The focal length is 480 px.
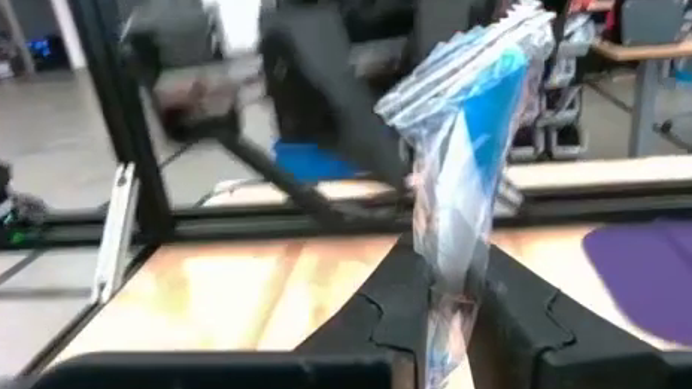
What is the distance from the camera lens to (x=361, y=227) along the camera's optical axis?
56.6 centimetres

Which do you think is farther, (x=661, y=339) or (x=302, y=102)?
(x=661, y=339)

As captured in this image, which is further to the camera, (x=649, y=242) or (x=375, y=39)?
(x=649, y=242)

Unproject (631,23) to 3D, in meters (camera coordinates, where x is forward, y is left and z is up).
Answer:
(1.761, -1.131, 0.679)

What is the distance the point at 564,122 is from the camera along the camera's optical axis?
2033 millimetres

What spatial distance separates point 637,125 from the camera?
89.83 inches

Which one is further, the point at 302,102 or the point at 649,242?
the point at 649,242

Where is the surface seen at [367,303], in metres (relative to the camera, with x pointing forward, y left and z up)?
(0.071, -0.003, -0.016)

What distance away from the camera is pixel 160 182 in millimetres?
594

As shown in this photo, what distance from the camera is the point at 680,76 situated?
319.6cm

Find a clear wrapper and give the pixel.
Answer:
[467,136]

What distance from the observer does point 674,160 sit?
0.63 metres

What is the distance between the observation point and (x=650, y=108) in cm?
221.4

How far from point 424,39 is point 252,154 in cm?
39.1

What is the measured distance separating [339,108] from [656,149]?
123.13 inches

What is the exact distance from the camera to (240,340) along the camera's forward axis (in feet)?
1.43

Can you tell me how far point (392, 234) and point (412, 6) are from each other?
1.295ft

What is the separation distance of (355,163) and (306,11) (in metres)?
0.06
